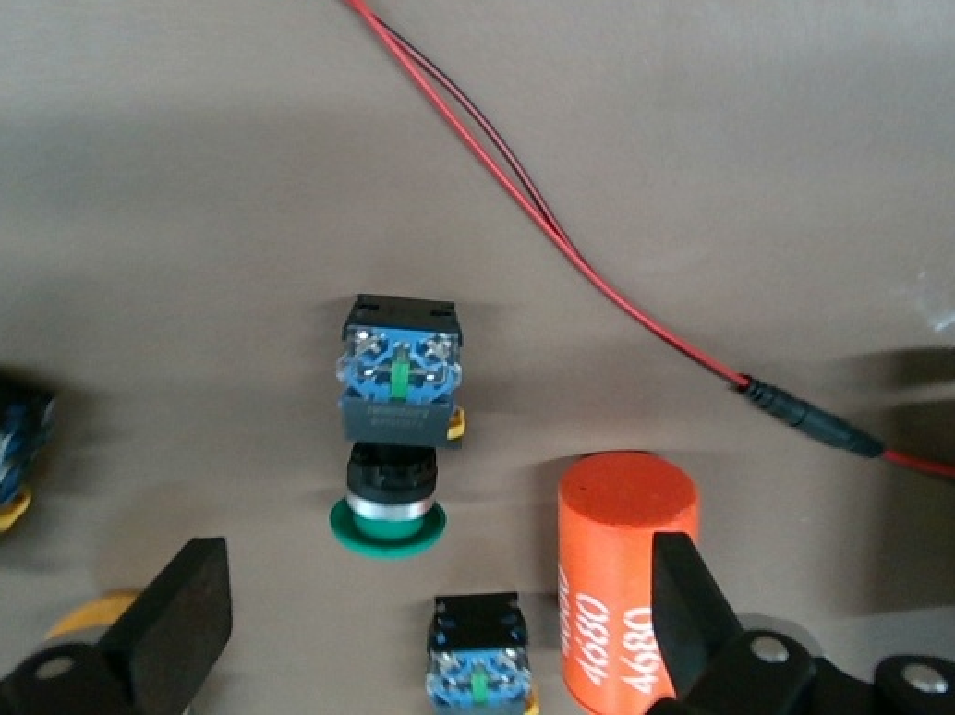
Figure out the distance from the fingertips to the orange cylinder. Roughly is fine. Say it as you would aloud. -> Nine centimetres
